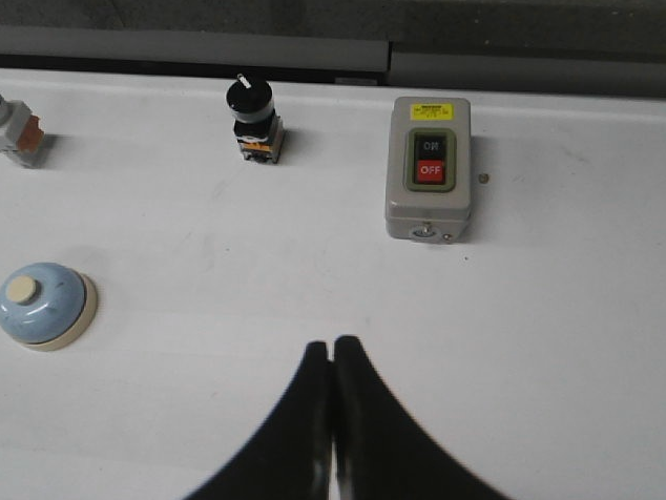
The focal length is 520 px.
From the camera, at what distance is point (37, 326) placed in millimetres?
348

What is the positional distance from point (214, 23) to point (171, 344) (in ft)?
0.83

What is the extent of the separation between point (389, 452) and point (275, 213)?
0.35 meters

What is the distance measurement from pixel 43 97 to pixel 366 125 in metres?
0.30

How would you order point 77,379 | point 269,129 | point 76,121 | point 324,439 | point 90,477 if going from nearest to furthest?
point 324,439
point 90,477
point 77,379
point 269,129
point 76,121

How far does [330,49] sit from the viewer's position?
0.44 m

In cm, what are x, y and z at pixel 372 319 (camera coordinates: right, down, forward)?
(2.8, 4.9, 36.7)

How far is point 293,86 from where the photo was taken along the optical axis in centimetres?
46.7

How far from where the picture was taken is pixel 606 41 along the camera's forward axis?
379 mm

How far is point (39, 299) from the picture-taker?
1.144 ft

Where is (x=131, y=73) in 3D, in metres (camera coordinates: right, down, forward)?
(-0.192, -0.169, 0.492)

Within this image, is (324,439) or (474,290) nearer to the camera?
(324,439)

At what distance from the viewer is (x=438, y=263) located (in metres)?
0.38

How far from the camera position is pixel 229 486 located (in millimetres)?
64

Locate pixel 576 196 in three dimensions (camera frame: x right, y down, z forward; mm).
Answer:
(187, -41, 401)

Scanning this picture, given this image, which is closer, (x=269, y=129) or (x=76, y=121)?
(x=269, y=129)

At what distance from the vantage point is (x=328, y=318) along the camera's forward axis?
0.37 meters

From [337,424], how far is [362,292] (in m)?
0.29

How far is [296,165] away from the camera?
430 mm

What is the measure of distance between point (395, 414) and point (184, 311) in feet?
1.05

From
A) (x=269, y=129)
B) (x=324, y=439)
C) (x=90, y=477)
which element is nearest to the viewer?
(x=324, y=439)

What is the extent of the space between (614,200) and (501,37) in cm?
15.0

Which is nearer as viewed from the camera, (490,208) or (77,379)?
(77,379)
